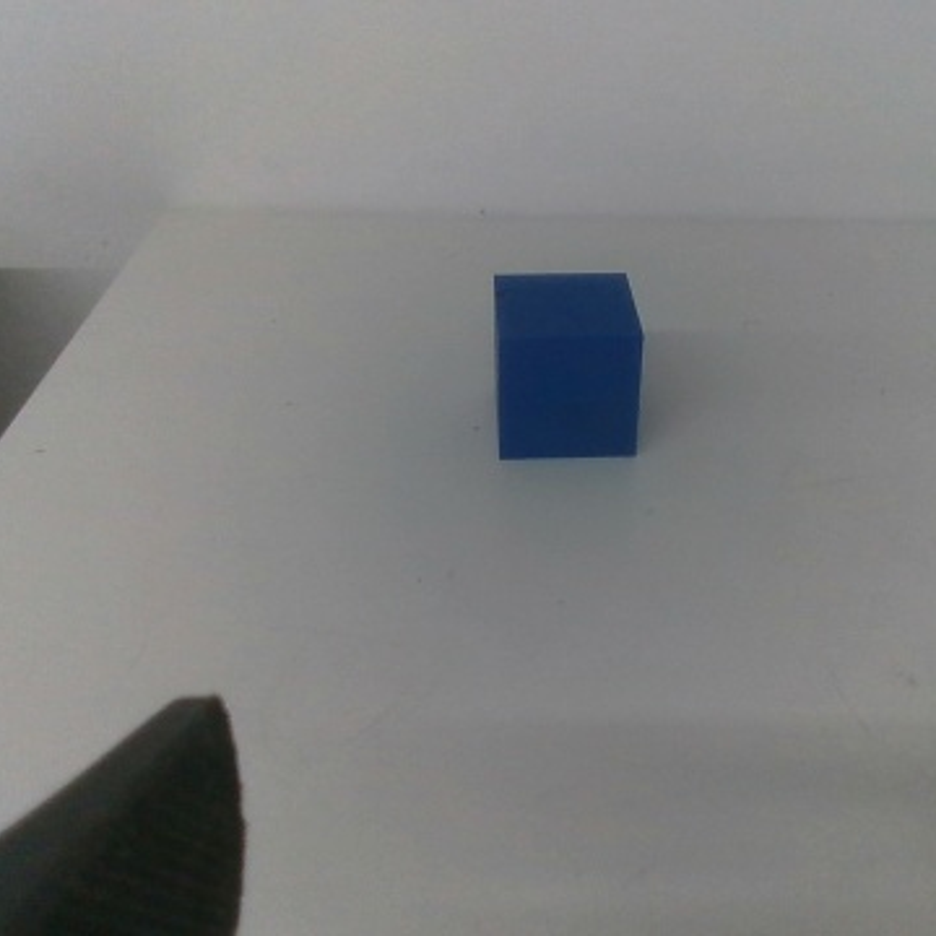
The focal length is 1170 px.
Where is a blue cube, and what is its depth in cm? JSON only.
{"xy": [570, 326], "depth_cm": 40.9}
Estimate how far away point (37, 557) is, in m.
0.387
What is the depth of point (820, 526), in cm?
40.4
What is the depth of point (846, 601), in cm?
37.1
